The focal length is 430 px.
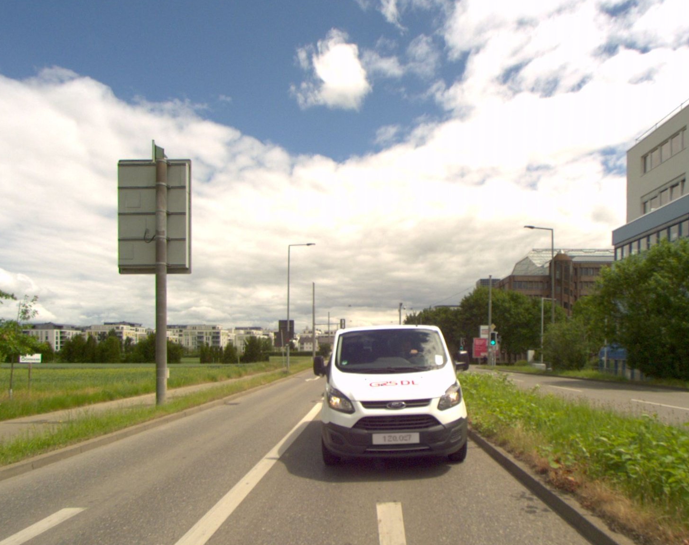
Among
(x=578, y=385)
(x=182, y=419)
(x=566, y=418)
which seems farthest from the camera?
(x=578, y=385)

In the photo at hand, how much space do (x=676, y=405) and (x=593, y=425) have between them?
8169 millimetres

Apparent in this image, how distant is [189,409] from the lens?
11.4 m

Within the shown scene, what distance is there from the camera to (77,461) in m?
6.75

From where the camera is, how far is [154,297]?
13127mm

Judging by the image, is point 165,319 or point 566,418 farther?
point 165,319

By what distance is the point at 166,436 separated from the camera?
8.84 m

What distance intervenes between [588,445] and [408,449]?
2.32m

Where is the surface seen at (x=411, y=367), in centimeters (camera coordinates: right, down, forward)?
(110, 154, 678)

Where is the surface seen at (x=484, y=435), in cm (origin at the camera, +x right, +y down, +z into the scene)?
(227, 260, 647)

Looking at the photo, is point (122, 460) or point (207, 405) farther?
point (207, 405)

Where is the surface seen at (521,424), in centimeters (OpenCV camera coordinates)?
(285, 241, 645)

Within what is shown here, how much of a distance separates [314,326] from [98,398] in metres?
39.1

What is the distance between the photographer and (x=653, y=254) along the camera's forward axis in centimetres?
1730

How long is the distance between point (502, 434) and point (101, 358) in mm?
78773

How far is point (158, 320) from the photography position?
42.7 feet

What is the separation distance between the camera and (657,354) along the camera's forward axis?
16820 mm

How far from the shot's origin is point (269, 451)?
718 centimetres

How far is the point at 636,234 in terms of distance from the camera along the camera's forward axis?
38.4 m

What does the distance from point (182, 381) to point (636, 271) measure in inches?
1068

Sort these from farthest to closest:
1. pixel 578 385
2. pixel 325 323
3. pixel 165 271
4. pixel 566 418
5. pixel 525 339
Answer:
1. pixel 525 339
2. pixel 325 323
3. pixel 578 385
4. pixel 165 271
5. pixel 566 418

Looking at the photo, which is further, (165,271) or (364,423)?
(165,271)

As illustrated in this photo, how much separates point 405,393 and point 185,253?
10327mm
